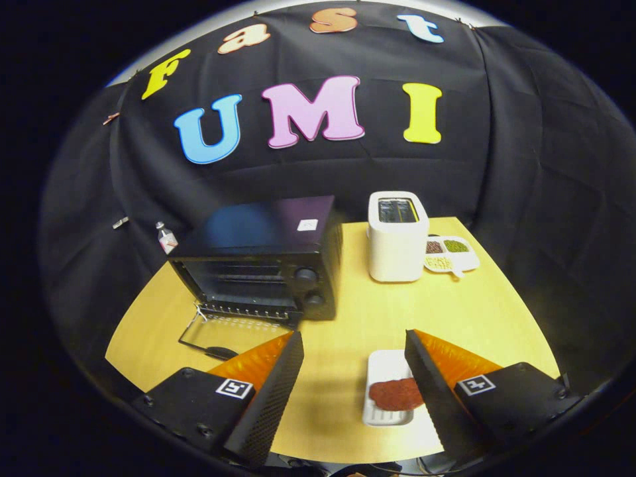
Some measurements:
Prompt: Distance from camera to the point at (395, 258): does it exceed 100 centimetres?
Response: no

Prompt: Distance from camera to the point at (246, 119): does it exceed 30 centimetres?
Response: yes

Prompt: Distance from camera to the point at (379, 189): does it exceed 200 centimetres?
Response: no

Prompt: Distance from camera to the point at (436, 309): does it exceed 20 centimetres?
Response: yes

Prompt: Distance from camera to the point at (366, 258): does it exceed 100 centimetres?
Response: no

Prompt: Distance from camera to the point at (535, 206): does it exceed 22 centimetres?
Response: yes

